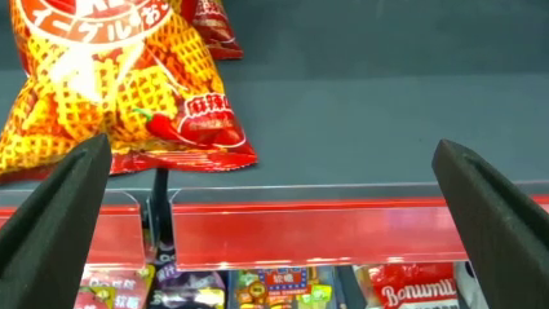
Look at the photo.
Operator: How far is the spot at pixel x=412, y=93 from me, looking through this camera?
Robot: 28.4 cm
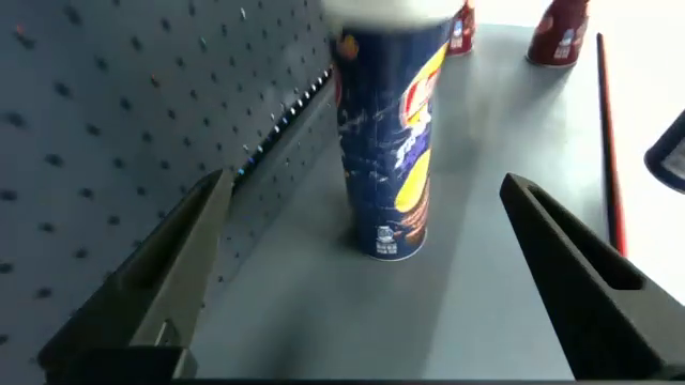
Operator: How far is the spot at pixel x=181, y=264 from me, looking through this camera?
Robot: 8.4 cm
